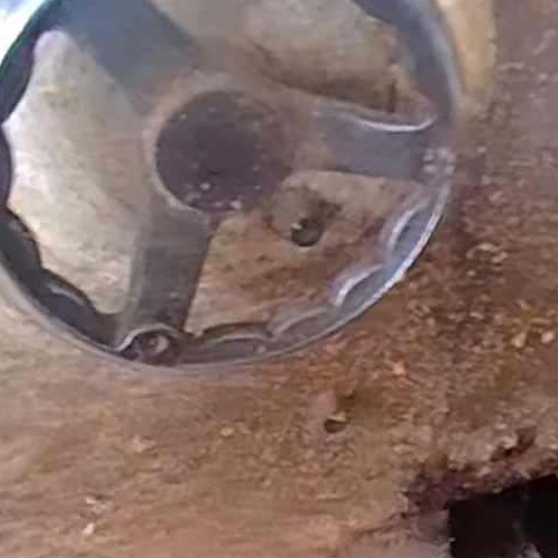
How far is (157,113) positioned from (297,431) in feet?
0.698

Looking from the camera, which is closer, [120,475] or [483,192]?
[483,192]

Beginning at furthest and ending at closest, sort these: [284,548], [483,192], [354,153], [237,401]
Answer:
[284,548] > [237,401] > [483,192] > [354,153]

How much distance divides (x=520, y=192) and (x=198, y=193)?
15.9 centimetres

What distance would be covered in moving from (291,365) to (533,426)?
0.167 metres

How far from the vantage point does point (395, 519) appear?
19.51 inches

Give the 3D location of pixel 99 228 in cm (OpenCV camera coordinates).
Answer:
(-7.1, -2.0, 34.0)

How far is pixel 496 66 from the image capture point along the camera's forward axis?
1.097 feet

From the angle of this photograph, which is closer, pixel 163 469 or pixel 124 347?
pixel 124 347

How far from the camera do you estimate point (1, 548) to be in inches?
16.89

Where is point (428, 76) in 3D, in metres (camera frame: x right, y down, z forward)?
(0.048, -0.065, 0.268)

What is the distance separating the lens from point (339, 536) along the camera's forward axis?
19.37 inches

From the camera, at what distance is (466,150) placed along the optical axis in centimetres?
35.2

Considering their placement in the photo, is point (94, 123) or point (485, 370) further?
point (485, 370)

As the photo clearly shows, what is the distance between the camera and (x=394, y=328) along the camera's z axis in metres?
0.403

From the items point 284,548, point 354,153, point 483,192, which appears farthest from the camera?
point 284,548

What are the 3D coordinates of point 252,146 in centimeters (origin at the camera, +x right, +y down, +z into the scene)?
(-0.9, -4.5, 28.9)

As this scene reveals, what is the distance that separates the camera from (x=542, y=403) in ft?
1.530

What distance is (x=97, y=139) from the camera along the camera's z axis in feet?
1.046

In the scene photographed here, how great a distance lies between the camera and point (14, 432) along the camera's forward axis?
0.385 meters

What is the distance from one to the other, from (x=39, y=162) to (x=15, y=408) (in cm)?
12.5

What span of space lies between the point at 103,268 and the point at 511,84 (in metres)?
0.185

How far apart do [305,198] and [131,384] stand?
12.1cm
